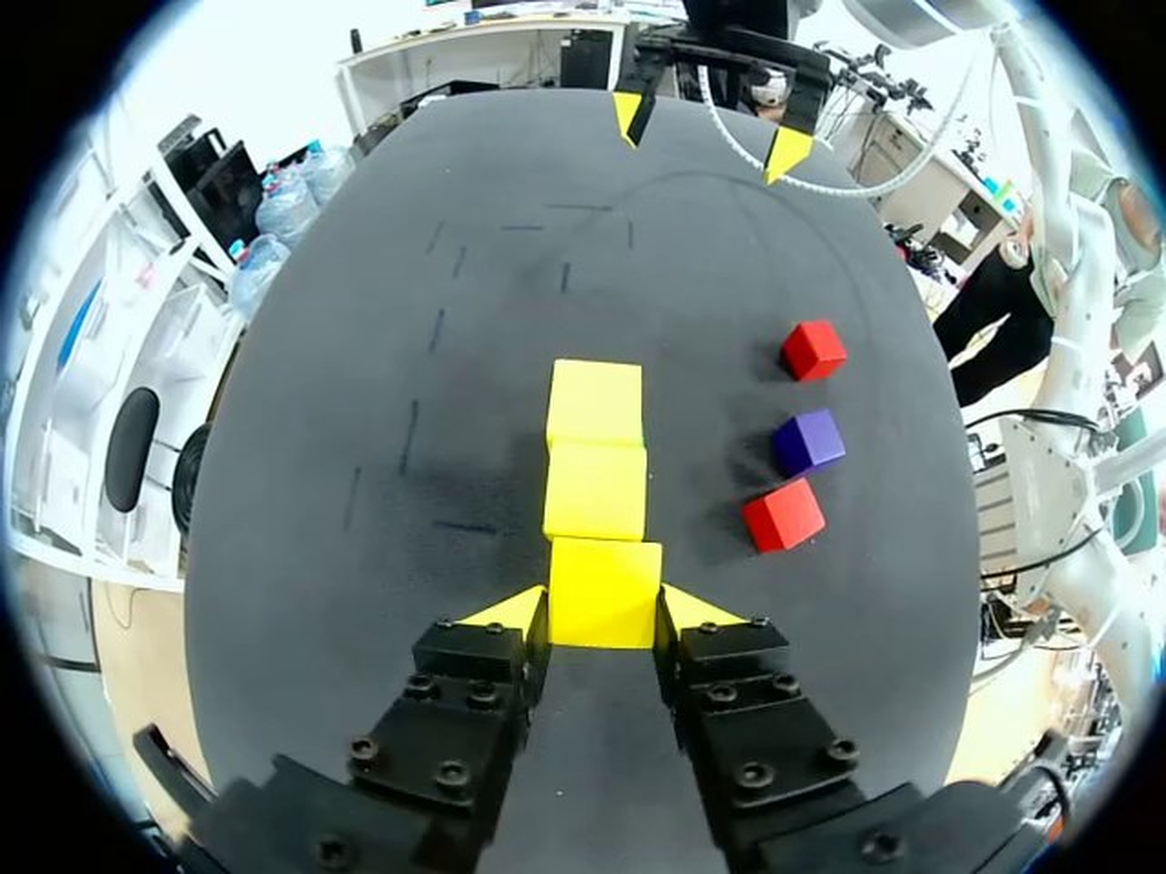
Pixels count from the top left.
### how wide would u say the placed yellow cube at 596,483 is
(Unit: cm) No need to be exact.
3 cm.

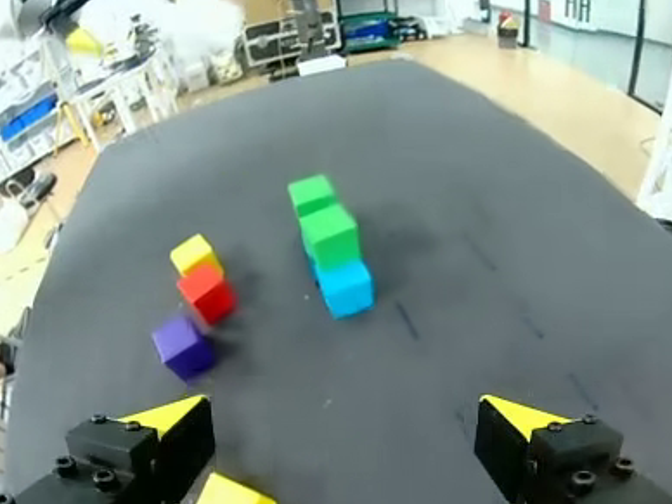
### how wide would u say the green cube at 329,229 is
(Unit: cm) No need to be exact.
3 cm.

